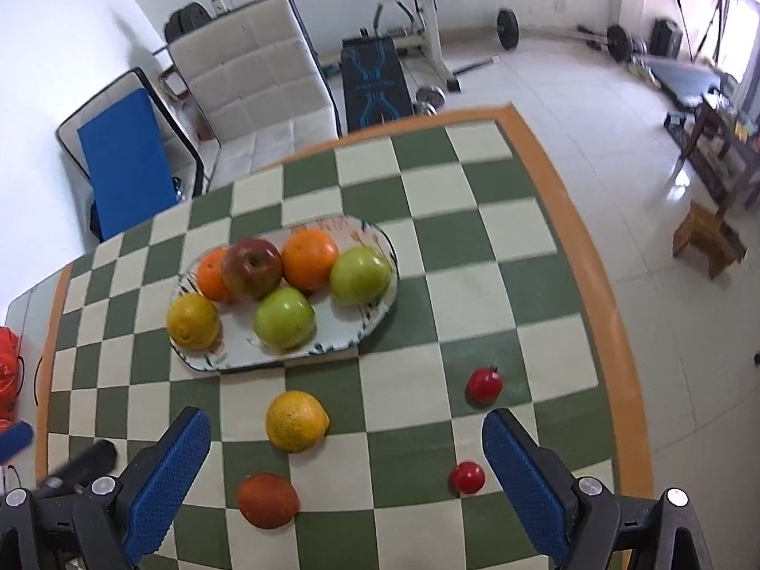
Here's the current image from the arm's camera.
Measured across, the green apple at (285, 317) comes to 2.2 inches.
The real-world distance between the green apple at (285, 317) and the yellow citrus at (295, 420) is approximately 3.7 inches.
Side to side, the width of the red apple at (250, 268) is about 2.4 inches.
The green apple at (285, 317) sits 12.7 inches from the camera.
